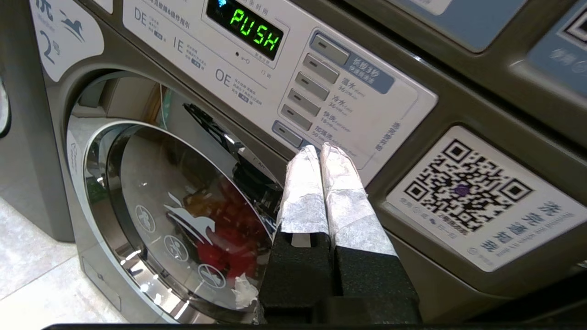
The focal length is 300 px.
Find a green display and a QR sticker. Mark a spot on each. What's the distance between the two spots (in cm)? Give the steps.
Green display: pixel (250, 30), depth ≈ 22.2 cm
QR sticker: pixel (477, 196), depth ≈ 20.8 cm
Offset in the image plane ≈ 20.3 cm
Depth offset = 22.2 - 20.8 = 1.4 cm
Total distance = √(offset in the image plane² + depth offset²) = √(20.3² + 1.4²) = 20.3 cm
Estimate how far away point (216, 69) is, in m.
0.255
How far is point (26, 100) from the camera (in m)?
0.560
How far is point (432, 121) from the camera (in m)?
0.195
